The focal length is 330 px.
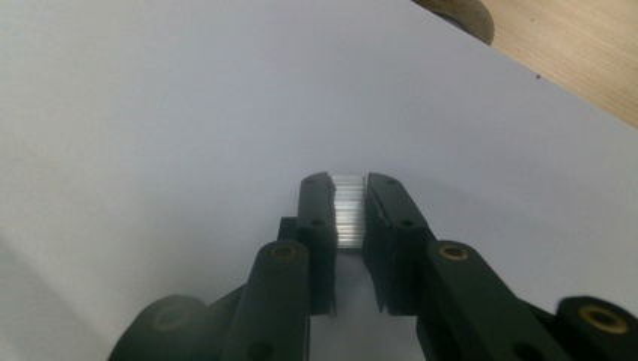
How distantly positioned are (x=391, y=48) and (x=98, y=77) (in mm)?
118

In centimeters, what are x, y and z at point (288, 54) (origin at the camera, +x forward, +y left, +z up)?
(13.2, 1.2, 5.0)

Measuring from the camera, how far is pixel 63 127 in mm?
123

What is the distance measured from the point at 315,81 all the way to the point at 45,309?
0.12 metres

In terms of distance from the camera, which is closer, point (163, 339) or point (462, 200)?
point (163, 339)

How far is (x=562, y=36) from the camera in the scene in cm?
16.1

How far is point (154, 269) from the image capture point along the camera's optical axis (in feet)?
0.35

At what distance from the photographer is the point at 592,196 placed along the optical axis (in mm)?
115

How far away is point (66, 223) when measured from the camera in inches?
4.42

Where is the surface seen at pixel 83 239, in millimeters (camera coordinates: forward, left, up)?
(111, 80, -21)

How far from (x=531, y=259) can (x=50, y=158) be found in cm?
17.4

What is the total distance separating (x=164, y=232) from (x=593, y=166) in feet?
0.51

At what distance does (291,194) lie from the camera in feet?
0.38

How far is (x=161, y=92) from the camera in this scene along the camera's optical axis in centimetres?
12.7

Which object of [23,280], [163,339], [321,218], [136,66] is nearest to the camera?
[163,339]

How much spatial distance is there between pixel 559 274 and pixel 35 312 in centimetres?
17.1

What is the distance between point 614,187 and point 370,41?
10.5cm

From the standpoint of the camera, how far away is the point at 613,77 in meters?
0.15

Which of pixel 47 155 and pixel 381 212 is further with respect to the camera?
pixel 47 155

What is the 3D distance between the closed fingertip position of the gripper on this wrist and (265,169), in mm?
30

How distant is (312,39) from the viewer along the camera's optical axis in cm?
13.4

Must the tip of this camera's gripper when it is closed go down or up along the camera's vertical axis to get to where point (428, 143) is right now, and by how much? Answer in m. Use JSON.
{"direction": "up", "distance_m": 0.020}

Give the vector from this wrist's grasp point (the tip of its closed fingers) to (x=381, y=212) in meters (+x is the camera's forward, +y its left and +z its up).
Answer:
(-0.035, -0.006, -0.001)

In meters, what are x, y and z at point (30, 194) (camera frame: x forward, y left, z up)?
(0.115, 0.102, -0.005)

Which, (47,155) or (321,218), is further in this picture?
(47,155)

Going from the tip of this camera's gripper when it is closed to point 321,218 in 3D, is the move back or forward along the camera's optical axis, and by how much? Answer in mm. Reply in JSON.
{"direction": "back", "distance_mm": 39}

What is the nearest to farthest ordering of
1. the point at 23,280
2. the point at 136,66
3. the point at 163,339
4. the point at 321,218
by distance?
the point at 163,339 → the point at 321,218 → the point at 23,280 → the point at 136,66
